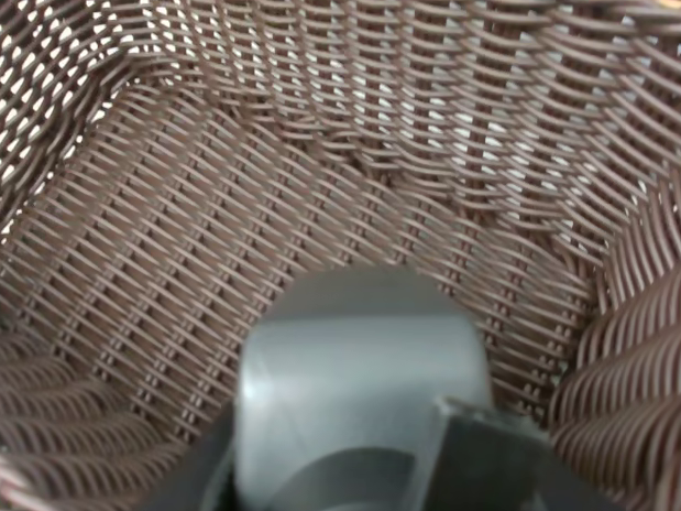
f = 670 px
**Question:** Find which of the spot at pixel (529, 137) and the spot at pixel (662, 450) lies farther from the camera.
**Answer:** The spot at pixel (529, 137).

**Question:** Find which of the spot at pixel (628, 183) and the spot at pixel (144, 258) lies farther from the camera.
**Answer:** The spot at pixel (144, 258).

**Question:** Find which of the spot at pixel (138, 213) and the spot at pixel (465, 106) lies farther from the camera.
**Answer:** The spot at pixel (138, 213).

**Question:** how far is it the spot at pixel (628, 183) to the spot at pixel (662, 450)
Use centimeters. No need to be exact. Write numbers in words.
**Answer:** Nine centimetres.

